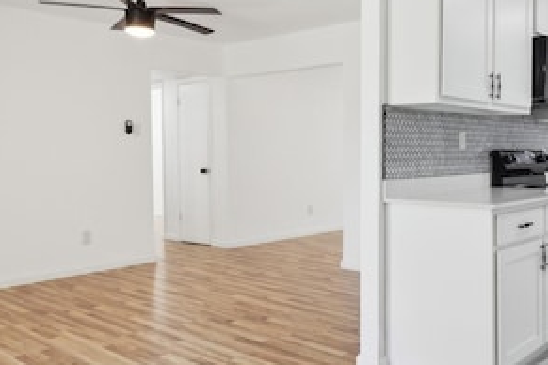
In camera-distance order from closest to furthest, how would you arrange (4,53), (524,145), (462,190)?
(462,190)
(524,145)
(4,53)

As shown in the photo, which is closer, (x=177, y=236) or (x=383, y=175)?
(x=383, y=175)

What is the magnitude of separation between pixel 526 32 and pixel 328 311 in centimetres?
234

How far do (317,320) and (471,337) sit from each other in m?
1.54

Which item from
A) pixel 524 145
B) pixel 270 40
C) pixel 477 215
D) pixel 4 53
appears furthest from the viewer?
pixel 270 40

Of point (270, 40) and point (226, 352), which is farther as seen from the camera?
point (270, 40)

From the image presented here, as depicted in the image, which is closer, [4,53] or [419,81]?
[419,81]

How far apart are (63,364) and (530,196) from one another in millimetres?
2675

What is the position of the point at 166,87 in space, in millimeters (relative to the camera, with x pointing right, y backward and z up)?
(-1326, -7848, 1249)

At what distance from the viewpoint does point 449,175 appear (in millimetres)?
3414

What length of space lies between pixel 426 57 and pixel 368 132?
0.50 metres

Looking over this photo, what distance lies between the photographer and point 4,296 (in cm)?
526

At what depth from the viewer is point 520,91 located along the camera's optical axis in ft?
11.0

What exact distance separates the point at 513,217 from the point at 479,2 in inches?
46.4

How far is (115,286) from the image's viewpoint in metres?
5.40

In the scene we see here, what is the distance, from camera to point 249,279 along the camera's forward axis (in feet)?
17.6

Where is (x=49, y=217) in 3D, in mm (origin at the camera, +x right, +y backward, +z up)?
(-1987, -5880, -296)

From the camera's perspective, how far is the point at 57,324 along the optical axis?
430 cm

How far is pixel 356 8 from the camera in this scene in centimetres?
512

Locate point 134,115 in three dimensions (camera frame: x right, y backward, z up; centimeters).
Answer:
(-138, -637, 71)

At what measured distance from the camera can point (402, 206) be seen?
9.37 feet

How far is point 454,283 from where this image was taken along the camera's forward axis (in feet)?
8.64

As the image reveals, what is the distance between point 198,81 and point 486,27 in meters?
4.83
